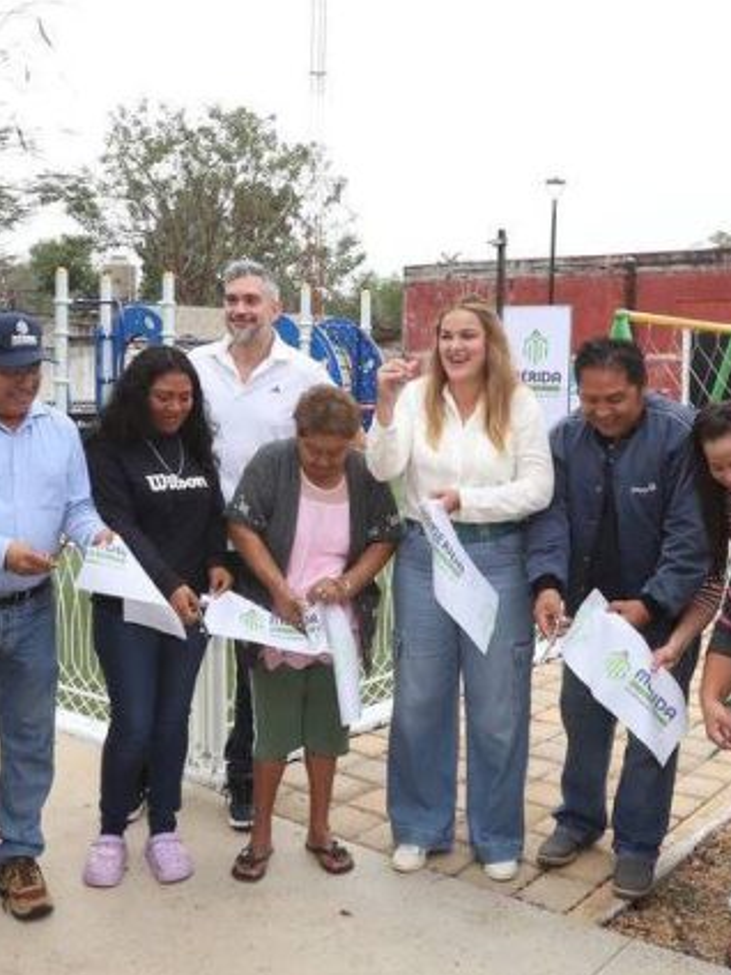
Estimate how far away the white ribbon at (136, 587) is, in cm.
344.1
